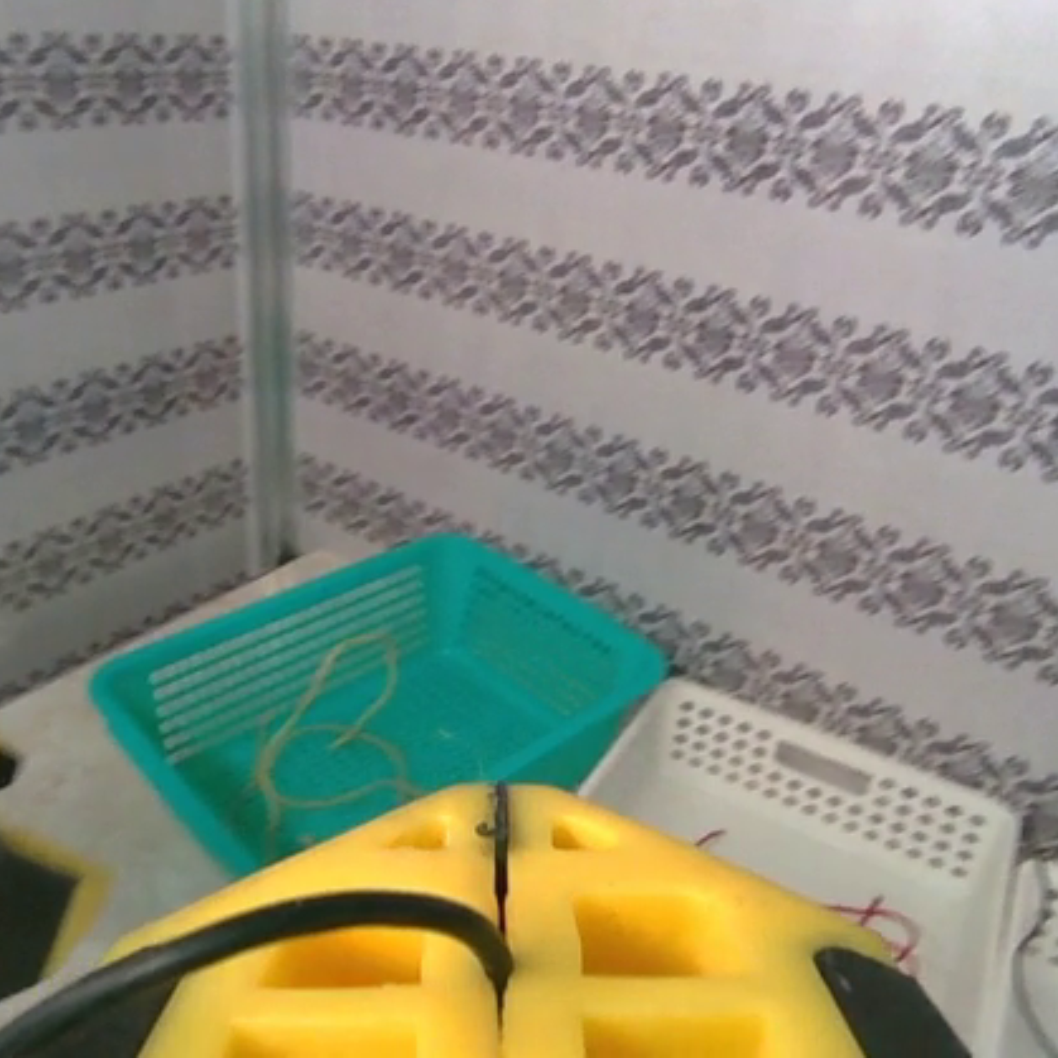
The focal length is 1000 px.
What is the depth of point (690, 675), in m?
0.815
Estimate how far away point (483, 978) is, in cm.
6.2
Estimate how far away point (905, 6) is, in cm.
57.5
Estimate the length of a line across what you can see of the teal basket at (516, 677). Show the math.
Physical size ≈ 36.6 cm
Edges: (132, 758), (626, 629)
Size in pixels = √((626 − 132)² + (758 − 629)²) = 511 px
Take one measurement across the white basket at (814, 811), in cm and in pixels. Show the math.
Physical size ≈ 27.0 cm
Edges: (646, 704), (1009, 942)
Size in pixels = √((1009 − 646)² + (942 − 704)²) = 434 px
